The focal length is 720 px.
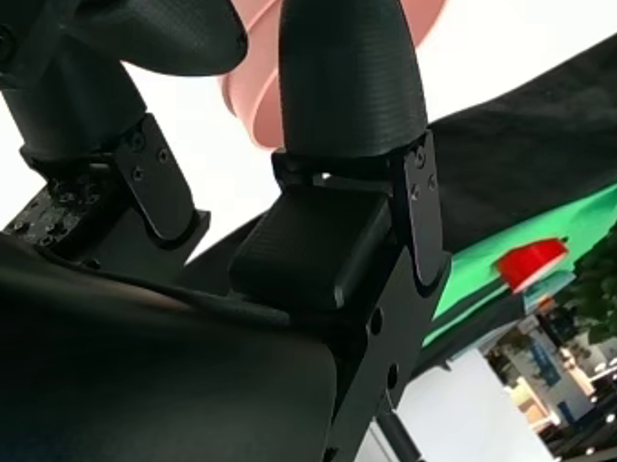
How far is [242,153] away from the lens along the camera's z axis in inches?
19.54

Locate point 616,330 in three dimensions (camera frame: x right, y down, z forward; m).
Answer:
(1.658, 0.535, 3.811)

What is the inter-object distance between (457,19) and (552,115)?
477 millimetres

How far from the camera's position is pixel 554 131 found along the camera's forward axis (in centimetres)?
92.6

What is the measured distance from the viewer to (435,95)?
609 millimetres

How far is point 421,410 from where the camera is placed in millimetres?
1895

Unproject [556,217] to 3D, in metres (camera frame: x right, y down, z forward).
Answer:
(0.322, -0.018, 0.916)

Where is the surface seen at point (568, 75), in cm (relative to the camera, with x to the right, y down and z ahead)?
(34.9, -20.8, 92.9)

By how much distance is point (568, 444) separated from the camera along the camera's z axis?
5450mm

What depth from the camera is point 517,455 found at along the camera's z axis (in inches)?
75.29

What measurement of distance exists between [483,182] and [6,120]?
661 millimetres

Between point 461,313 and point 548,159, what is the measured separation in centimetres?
36.1

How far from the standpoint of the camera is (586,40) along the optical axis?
0.720m

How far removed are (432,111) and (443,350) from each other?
80.1 centimetres

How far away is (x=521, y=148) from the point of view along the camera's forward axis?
35.96 inches

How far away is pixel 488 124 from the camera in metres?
0.907

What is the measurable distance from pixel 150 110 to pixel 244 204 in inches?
7.69
